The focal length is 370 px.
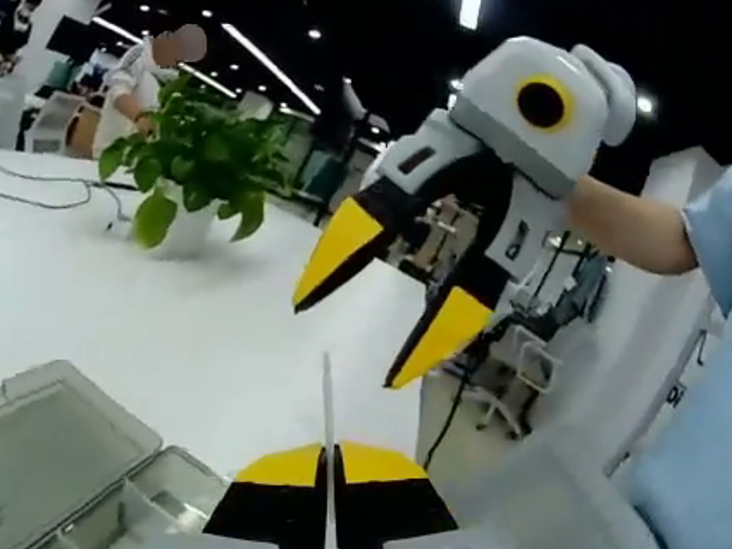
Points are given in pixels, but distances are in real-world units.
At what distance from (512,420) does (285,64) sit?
5416 mm

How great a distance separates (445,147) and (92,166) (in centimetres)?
116.6

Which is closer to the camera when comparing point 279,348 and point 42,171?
point 279,348

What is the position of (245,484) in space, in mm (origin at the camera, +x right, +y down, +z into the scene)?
(-30, 54, 79)

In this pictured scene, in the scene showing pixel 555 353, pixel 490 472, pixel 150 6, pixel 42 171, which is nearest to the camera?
pixel 490 472

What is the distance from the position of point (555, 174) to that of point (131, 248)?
61.1 cm

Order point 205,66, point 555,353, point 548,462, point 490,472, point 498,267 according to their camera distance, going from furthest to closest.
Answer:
point 205,66 > point 555,353 > point 490,472 > point 548,462 > point 498,267

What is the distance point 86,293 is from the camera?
34.7 centimetres

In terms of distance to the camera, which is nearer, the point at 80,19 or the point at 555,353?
the point at 555,353

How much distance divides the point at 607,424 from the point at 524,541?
1877 millimetres

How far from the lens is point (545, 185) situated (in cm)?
17.0

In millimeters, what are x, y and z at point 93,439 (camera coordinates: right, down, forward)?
(-177, 110, 171)

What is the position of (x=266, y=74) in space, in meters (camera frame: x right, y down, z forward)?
(-1.515, -3.215, 5.022)

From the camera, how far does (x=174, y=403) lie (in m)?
0.285

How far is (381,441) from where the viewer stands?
1.294 feet

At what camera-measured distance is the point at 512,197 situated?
0.170 metres

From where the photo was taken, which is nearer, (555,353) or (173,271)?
(173,271)

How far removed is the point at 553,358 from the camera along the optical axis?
7.566 ft

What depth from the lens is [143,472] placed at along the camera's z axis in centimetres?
16.4

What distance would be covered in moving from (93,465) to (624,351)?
2.393m

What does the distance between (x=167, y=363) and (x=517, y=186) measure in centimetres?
35.2

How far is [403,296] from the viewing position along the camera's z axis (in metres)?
1.272

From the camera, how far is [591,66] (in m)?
0.144
